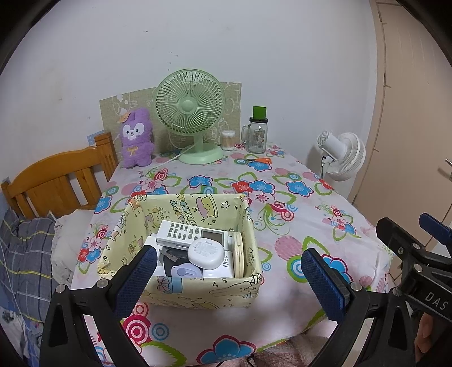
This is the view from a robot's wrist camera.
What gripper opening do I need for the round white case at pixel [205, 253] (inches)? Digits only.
2.0
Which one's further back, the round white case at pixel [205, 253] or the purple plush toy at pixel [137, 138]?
purple plush toy
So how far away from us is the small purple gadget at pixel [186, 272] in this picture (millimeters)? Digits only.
227
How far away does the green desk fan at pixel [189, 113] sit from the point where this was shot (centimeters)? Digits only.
44.6
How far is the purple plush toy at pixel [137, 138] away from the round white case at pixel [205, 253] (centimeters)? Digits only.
51.2
